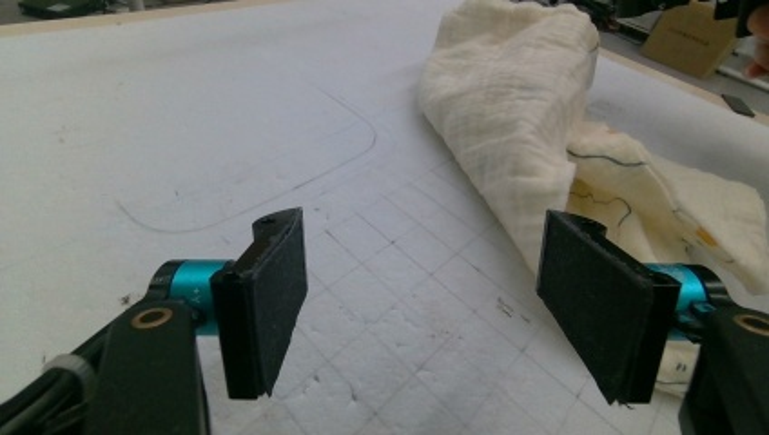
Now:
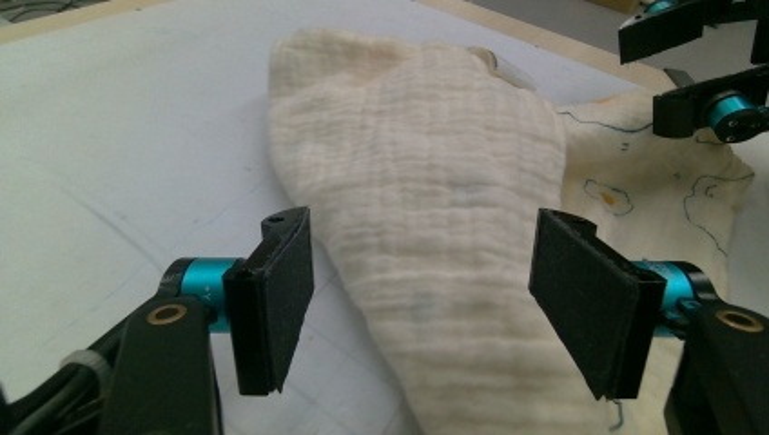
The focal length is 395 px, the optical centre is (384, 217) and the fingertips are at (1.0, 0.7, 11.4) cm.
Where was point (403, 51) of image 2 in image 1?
[537, 15]
